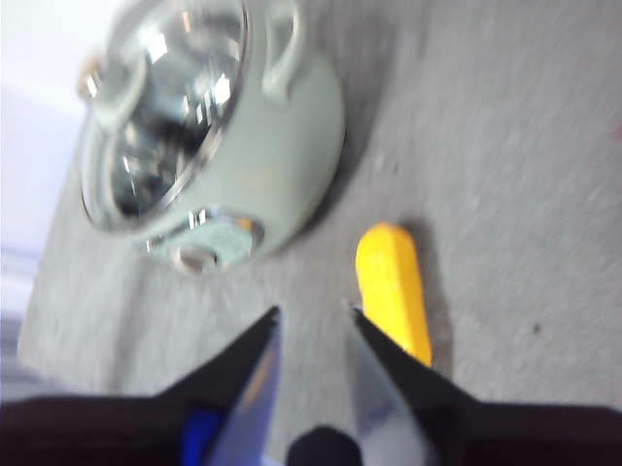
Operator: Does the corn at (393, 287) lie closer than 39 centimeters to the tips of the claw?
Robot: yes
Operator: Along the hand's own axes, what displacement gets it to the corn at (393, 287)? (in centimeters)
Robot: right: 5.2 centimeters / down: 7.2 centimeters / forward: 15.1 centimeters
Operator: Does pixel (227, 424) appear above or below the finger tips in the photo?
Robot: below
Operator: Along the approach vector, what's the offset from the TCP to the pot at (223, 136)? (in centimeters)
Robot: 19.5 centimeters
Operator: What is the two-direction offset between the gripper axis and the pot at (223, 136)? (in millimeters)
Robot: left: 66 millimeters / up: 24 millimeters
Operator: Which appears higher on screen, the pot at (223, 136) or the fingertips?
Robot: the pot at (223, 136)
